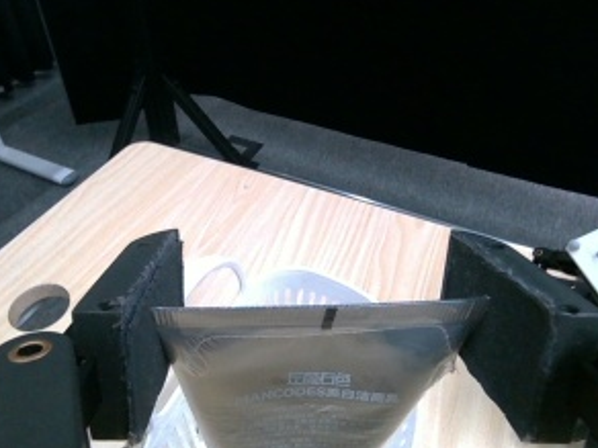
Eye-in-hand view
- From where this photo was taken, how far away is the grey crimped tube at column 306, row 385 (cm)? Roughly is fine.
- Roughly 8 centimeters from the viewpoint.
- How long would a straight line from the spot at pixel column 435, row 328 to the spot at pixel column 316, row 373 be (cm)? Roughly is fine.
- Best guess: 2 centimeters.
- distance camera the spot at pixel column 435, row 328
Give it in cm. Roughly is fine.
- Estimated at 7 centimeters.
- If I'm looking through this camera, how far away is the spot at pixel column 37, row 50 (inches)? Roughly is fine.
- I'd estimate 82 inches.
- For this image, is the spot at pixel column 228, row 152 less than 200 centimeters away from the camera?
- Yes.
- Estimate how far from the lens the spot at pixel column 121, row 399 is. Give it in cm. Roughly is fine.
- About 7 centimeters from the camera.
